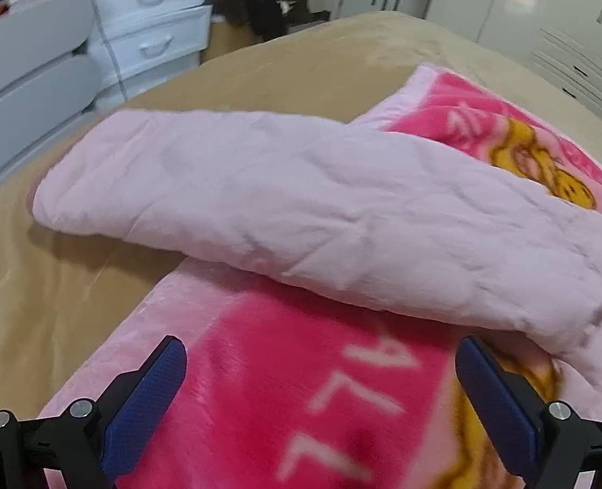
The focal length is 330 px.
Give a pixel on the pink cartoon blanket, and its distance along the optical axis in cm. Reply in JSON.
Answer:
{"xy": [298, 424], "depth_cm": 13.8}

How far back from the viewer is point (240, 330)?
6.45 inches

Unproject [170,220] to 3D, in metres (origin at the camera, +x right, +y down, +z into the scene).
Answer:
(-0.069, -0.013, 0.167)

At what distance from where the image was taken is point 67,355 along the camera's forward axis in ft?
0.476

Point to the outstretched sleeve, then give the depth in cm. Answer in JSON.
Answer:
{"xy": [266, 208], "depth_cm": 17.4}

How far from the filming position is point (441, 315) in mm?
162

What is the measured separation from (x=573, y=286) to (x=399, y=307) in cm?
14.5

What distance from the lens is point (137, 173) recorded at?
0.193 m

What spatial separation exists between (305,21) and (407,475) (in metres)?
2.088

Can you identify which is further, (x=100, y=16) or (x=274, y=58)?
(x=100, y=16)

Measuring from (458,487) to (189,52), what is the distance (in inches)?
54.79

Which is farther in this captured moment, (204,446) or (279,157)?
(279,157)

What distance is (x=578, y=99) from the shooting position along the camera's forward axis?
1609mm

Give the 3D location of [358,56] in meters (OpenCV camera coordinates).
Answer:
(0.099, -0.338, 0.520)

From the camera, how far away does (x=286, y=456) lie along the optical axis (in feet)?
0.417

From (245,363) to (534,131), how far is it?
1.627 feet

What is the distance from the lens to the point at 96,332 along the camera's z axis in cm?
15.7

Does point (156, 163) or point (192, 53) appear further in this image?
point (192, 53)

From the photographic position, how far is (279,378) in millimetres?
151
